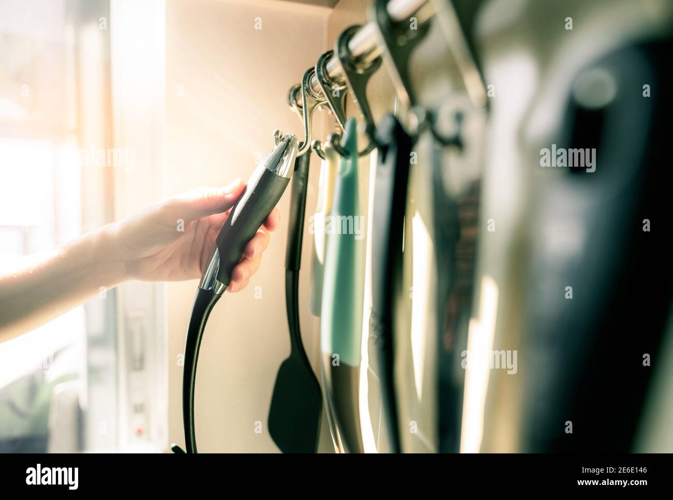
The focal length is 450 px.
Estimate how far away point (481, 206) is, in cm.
30.8
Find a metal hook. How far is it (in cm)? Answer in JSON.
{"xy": [356, 84], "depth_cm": 33.8}
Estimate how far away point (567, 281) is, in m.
0.271
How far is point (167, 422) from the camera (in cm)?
55.1
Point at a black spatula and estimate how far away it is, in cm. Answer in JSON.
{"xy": [296, 367], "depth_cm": 46.6}
